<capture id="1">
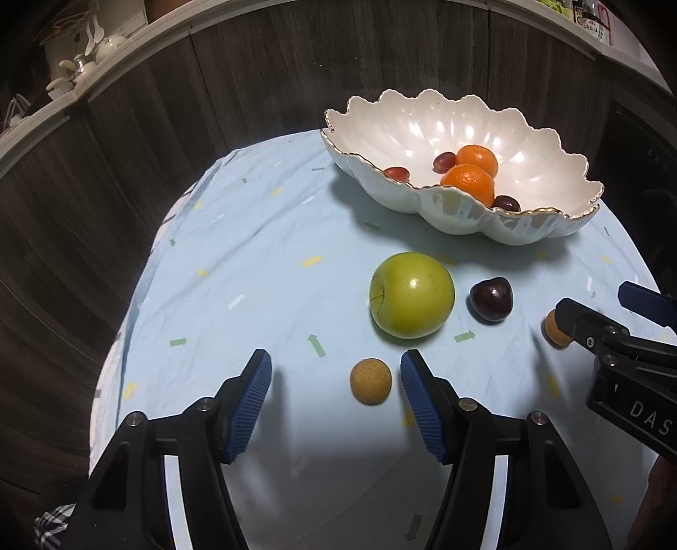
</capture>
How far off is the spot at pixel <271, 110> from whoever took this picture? 440 millimeters.
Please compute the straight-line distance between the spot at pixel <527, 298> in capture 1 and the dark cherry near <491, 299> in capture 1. 47 millimeters.
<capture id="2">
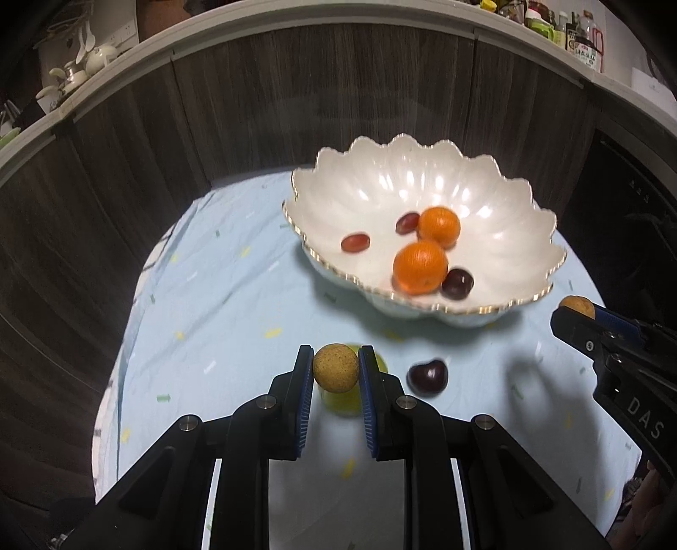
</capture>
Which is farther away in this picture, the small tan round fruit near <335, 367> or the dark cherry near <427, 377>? The dark cherry.
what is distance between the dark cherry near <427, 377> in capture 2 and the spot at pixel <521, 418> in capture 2 96 millimeters.
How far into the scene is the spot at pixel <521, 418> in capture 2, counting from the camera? 149 millimeters.
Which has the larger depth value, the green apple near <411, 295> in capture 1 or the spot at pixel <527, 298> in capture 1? The spot at pixel <527, 298> in capture 1.
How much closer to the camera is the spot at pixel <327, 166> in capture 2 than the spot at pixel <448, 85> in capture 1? 91 millimeters.
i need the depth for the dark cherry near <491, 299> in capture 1 137 millimeters.
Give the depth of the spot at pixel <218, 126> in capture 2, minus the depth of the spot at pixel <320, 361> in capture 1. 279 millimeters.
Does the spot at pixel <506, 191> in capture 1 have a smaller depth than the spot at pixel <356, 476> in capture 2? No.
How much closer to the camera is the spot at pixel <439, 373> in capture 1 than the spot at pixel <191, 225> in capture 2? 184 millimeters.
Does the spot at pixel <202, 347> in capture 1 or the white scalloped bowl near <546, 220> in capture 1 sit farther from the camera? The spot at pixel <202, 347> in capture 1.
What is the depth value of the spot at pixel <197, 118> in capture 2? 400 millimeters.
